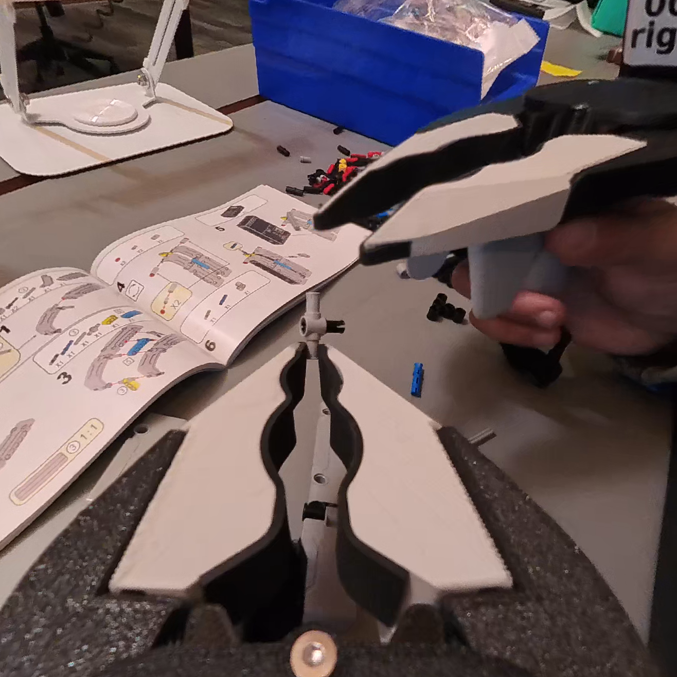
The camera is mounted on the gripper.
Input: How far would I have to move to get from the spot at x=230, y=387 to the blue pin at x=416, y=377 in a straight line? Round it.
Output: Looks like 0.11 m.
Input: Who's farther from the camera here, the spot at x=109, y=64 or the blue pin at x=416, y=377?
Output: That would be the spot at x=109, y=64.
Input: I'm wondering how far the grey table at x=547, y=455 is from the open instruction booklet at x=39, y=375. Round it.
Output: 0.27 m or so.
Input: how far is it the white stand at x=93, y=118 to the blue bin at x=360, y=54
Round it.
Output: Straight line: 0.28 m.
